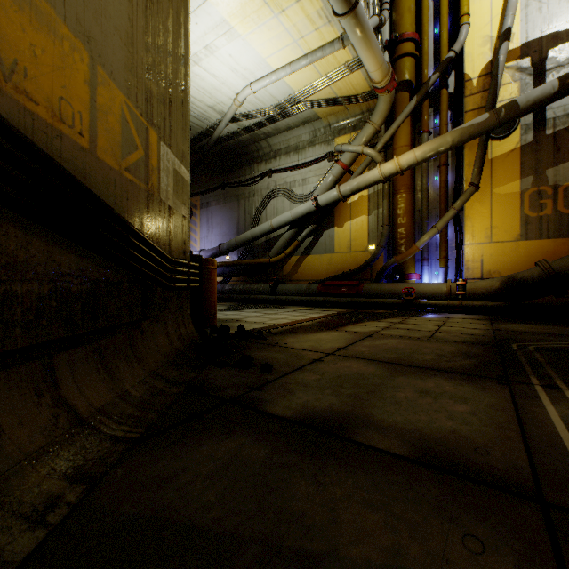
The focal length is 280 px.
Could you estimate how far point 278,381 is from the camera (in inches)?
85.7

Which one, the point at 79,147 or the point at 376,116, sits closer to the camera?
the point at 79,147

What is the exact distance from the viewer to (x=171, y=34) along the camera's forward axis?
2.81 m

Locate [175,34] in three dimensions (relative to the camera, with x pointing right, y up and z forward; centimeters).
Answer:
(-112, 257, 293)

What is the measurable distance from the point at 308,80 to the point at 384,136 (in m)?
3.08

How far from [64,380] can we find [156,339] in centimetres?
103

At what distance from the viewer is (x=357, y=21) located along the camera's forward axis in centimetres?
637

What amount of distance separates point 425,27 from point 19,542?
13656 mm

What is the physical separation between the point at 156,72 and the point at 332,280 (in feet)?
29.6

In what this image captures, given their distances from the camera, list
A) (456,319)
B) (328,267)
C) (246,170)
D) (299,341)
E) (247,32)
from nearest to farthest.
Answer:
(299,341) < (456,319) < (247,32) < (328,267) < (246,170)

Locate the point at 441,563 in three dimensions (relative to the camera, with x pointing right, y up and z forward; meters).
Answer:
(0.42, -0.74, 0.76)

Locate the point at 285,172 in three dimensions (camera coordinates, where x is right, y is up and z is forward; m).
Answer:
(0.06, 4.90, 12.38)

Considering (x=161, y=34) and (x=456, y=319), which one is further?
(x=456, y=319)

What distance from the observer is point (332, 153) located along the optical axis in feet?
36.4

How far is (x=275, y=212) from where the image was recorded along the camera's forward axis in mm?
12773

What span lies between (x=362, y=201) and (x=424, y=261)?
312 centimetres

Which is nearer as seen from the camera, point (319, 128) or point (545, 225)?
point (545, 225)

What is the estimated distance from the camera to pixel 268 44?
759 cm

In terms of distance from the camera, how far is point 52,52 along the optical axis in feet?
4.44

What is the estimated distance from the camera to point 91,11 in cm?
163

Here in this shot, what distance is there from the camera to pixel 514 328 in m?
4.81

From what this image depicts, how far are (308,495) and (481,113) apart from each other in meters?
11.1

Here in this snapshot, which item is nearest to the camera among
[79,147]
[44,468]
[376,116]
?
[44,468]
